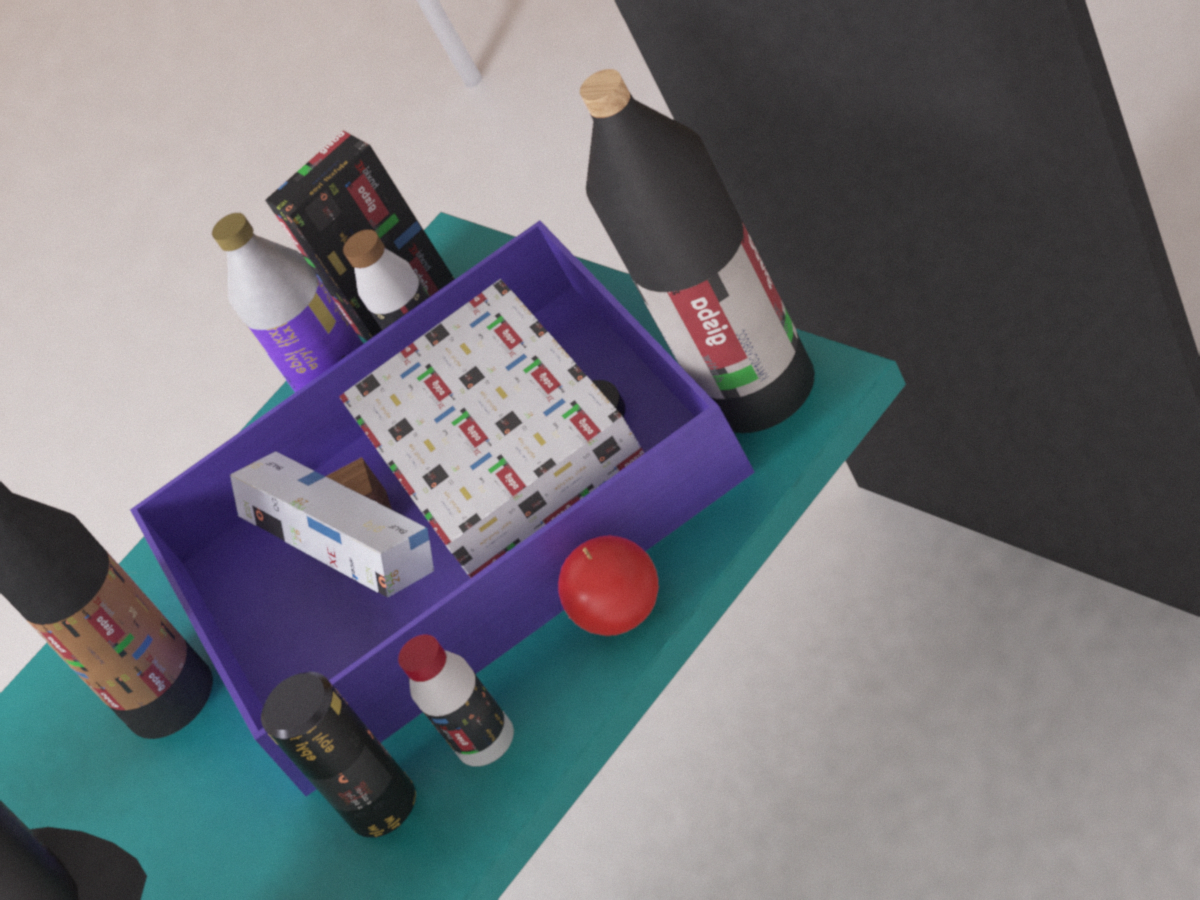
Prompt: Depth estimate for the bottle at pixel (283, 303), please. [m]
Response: 1.81

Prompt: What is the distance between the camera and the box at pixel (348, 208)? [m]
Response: 1.87

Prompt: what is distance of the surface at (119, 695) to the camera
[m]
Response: 1.71

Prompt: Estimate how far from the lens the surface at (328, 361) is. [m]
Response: 1.86

